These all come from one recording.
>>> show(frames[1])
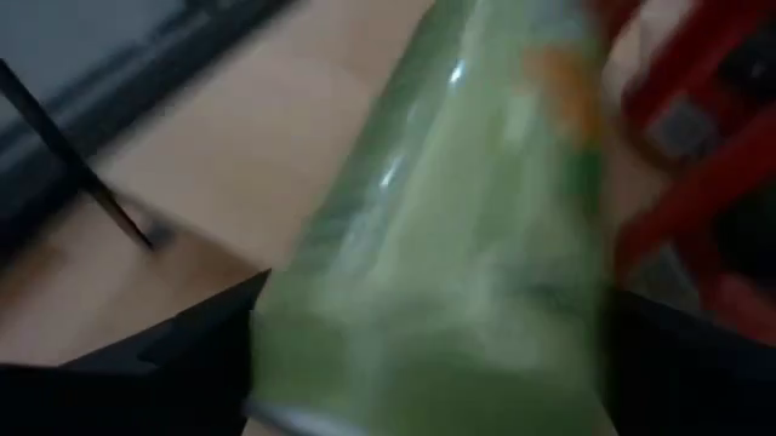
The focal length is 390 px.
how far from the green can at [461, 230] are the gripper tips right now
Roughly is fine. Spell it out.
Three centimetres

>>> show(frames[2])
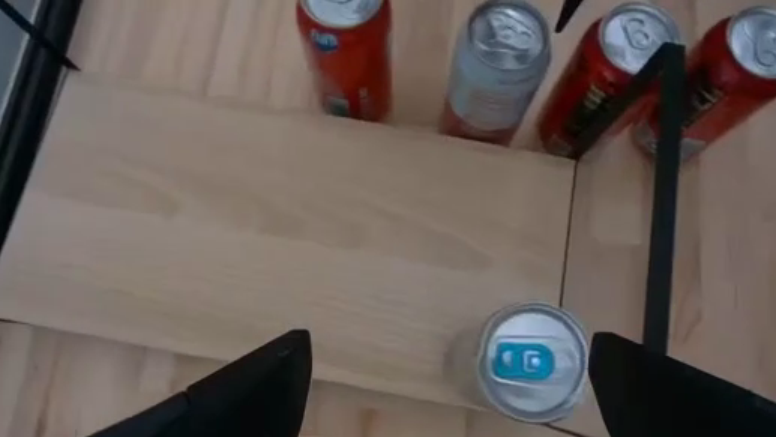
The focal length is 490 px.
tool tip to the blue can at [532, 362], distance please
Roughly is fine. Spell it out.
Eleven centimetres

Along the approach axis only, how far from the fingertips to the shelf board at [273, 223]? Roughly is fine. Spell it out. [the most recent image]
Twenty-five centimetres

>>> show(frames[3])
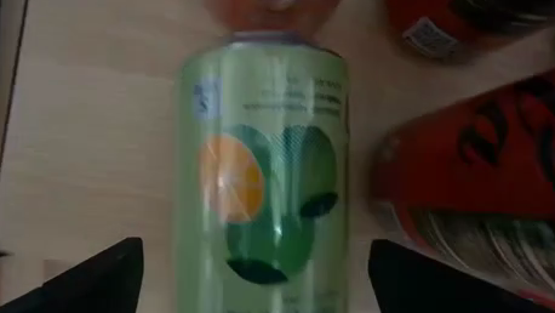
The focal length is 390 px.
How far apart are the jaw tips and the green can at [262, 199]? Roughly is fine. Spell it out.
Two centimetres

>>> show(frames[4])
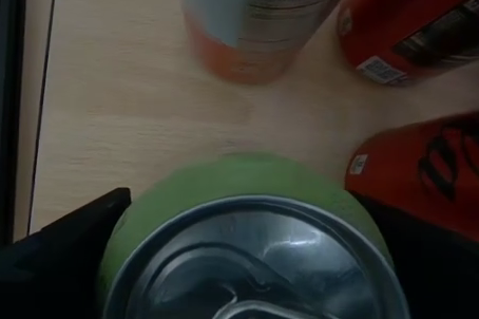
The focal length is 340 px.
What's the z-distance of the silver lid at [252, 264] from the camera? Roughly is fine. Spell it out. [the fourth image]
Seven centimetres

